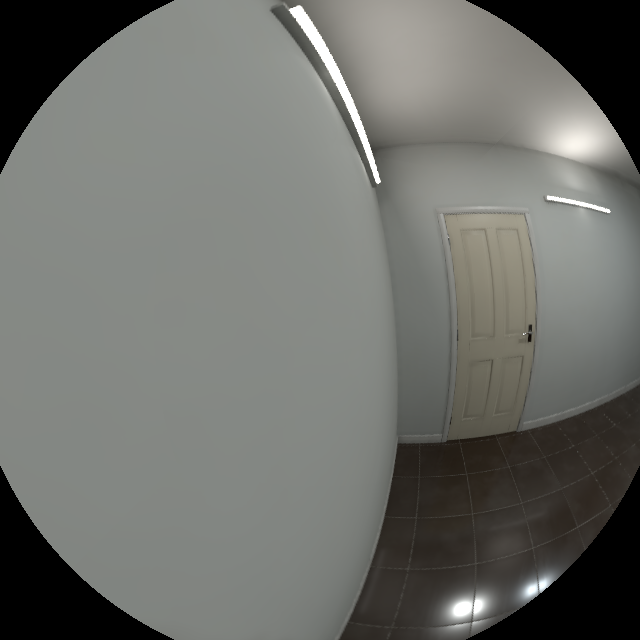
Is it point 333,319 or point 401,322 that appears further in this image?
point 401,322

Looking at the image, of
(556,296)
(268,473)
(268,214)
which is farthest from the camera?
(556,296)

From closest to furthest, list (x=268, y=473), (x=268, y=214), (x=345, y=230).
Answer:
1. (x=268, y=473)
2. (x=268, y=214)
3. (x=345, y=230)

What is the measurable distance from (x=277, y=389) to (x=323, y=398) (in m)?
0.077

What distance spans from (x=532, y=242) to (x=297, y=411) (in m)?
2.057

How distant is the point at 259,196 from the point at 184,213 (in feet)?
0.203

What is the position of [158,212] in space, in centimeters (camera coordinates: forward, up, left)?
(5.6, 4.0, 6.1)

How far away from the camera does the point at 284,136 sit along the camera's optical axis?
0.477 ft

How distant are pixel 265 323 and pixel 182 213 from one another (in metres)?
0.074

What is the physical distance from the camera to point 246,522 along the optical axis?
74mm

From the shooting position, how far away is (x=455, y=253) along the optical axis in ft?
4.341

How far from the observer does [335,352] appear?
226 millimetres

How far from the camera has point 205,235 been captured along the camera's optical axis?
7.9 cm

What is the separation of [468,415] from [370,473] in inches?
64.98

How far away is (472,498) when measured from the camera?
32.41 inches

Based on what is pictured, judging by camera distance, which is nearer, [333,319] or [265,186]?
[265,186]

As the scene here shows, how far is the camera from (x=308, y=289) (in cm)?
17.5

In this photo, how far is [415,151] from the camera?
1.254 metres

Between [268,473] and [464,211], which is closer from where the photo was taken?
[268,473]

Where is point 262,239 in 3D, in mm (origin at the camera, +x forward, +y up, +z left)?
(119, 49, 35)

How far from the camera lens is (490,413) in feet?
4.417

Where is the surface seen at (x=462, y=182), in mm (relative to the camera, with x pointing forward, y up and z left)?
(1171, 1101, -1141)

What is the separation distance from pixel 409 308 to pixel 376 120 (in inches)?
57.65
